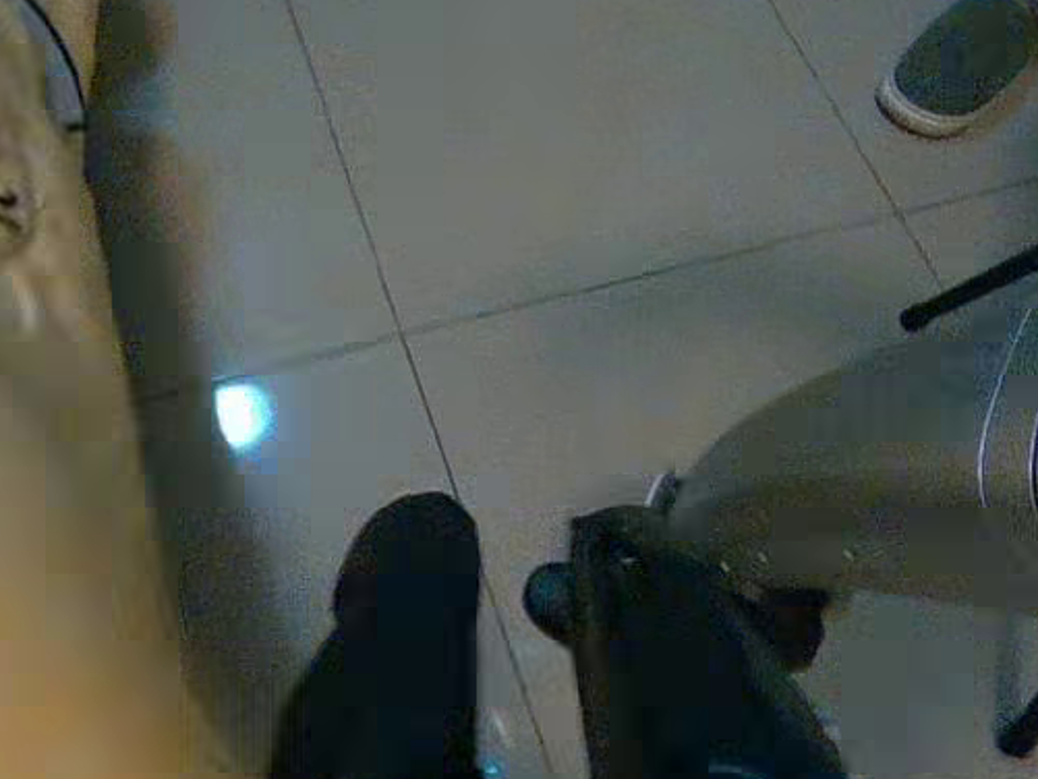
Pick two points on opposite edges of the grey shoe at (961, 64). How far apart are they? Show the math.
Real span ≈ 11.1 cm
Edge pixels: (924, 30), (997, 98)
Apparent span = √((997 − 924)² + (98 − 30)²) = 100 px
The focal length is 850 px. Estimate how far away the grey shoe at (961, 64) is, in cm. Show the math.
Distance = focal length × real span ÷ apparent span = 850 × 11.1 ÷ 100 = 94.3 cm
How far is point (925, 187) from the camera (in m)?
0.90
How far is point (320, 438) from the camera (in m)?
0.74
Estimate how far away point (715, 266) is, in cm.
84.5
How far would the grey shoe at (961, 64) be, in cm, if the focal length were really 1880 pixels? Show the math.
Distance = focal length × real span ÷ apparent span = 1880 × 11.1 ÷ 100 = 208.7 cm
